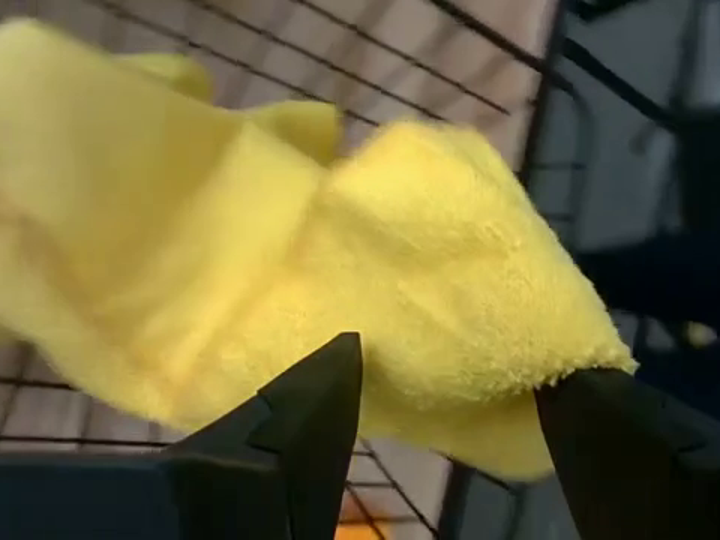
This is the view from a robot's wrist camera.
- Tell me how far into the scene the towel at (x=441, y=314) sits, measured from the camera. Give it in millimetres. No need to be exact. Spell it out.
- One hundred two millimetres
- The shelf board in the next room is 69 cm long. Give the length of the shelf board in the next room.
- 69 cm
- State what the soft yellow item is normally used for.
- wiping and drying surfaces
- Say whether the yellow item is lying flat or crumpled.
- loosely crumpled
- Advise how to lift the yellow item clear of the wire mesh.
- pinch an edge and lift gently
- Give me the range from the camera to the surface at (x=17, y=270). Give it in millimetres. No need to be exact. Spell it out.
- One hundred thirty-eight millimetres
